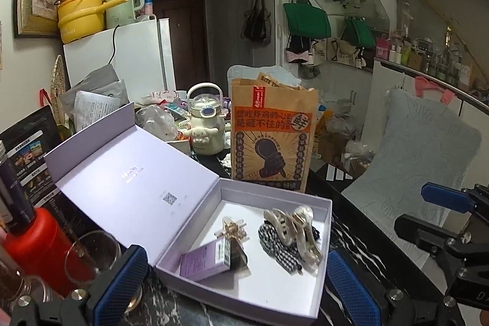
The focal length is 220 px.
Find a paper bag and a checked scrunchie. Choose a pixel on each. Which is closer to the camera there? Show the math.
Paper bag: pixel (273, 138), depth ≈ 38.6 cm
Checked scrunchie: pixel (274, 250), depth ≈ 33.6 cm
Depths: 33.6 < 38.6
Answer: checked scrunchie
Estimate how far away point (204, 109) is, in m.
0.53
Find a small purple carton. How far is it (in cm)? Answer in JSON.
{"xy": [206, 259], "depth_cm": 29.7}
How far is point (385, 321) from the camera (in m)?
0.05
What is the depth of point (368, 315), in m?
0.06
